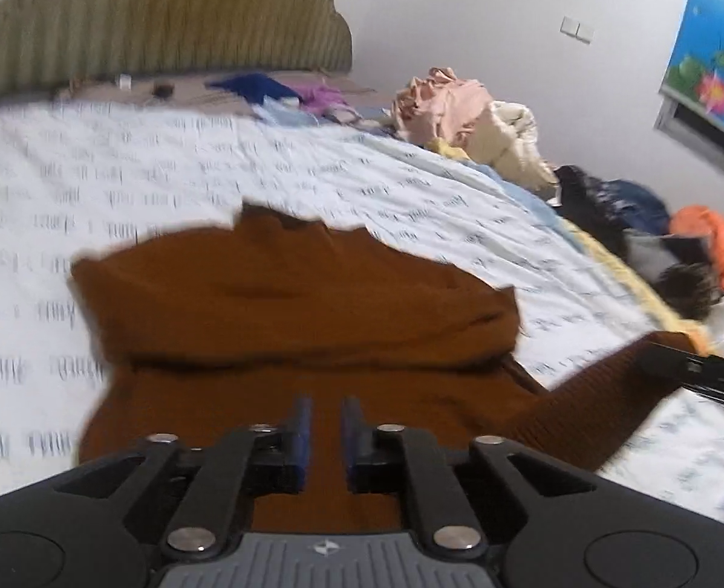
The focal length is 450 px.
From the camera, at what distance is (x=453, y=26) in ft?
7.006

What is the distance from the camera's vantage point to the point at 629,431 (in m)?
0.235

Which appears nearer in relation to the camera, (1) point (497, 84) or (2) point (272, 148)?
(2) point (272, 148)

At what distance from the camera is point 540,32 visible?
1973 mm

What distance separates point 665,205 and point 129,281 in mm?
1523

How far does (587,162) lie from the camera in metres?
2.129

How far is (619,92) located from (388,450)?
250.9 centimetres

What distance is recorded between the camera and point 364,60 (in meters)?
2.435

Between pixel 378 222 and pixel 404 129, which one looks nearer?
pixel 378 222

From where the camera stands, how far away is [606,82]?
6.319ft

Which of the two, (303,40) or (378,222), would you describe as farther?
(303,40)

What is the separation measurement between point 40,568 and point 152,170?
0.596 metres

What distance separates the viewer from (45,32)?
0.835 meters

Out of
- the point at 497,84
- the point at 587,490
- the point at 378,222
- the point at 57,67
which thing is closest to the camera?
the point at 587,490

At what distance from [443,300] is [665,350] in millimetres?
277

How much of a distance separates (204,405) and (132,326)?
0.263ft

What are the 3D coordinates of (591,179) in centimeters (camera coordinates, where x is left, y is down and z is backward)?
(-70.5, -34.6, -122.2)

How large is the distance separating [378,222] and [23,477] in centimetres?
53.6

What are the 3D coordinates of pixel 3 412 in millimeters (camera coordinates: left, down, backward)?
(232, 78, -220)

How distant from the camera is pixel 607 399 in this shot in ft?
0.783

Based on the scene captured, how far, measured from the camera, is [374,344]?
1.294 feet

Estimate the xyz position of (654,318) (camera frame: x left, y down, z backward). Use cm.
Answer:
(-50.3, 4.0, -65.6)

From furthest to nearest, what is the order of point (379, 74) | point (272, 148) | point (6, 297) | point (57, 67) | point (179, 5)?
point (379, 74) > point (179, 5) > point (57, 67) > point (272, 148) > point (6, 297)
